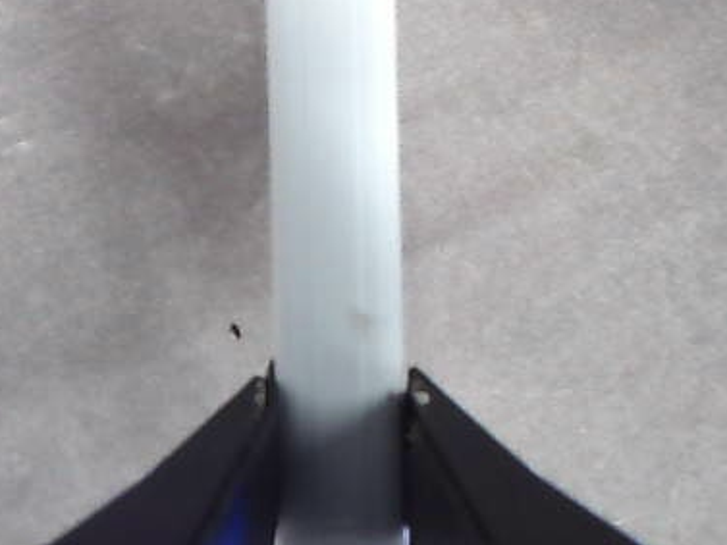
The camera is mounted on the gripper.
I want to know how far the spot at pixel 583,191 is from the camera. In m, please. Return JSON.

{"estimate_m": 0.302}

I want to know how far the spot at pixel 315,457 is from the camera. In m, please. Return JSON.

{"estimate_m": 0.118}

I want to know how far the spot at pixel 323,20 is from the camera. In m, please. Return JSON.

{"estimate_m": 0.115}

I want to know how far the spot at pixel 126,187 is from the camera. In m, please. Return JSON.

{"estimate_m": 0.291}

